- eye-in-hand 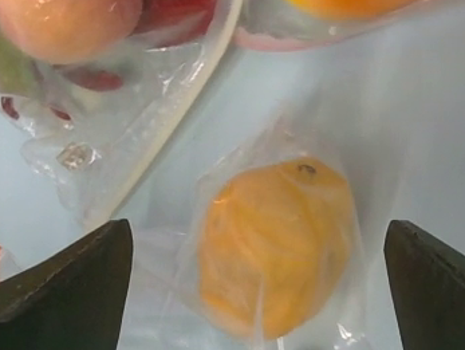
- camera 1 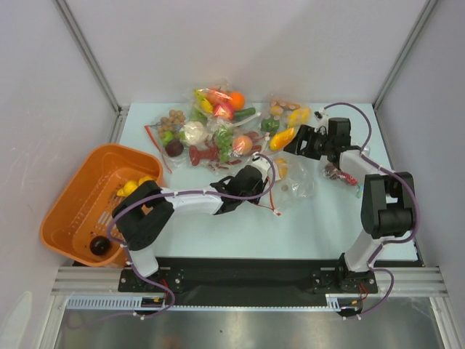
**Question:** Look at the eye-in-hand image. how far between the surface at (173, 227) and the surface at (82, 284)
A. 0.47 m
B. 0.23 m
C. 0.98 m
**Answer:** B

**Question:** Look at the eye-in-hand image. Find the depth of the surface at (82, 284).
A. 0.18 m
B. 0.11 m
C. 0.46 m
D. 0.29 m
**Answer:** B

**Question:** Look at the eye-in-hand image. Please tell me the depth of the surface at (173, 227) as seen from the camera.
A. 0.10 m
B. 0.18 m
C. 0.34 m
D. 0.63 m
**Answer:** C

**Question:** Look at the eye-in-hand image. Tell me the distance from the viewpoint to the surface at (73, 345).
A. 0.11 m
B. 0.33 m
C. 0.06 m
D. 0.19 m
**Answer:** A

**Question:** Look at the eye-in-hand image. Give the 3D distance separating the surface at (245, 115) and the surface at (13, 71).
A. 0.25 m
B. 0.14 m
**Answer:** B

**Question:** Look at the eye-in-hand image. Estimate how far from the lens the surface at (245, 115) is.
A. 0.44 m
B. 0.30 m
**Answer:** B

